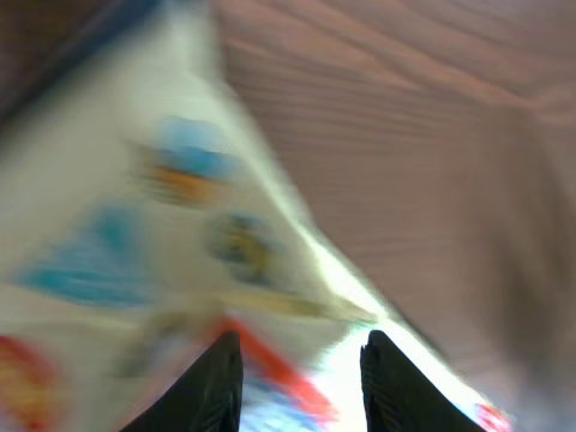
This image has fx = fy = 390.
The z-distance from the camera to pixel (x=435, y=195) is two hundred fifteen millimetres.
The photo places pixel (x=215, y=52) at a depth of one hundred forty-eight millimetres.
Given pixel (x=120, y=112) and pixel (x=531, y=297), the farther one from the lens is pixel (x=531, y=297).
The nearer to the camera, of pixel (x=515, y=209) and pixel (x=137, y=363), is pixel (x=137, y=363).
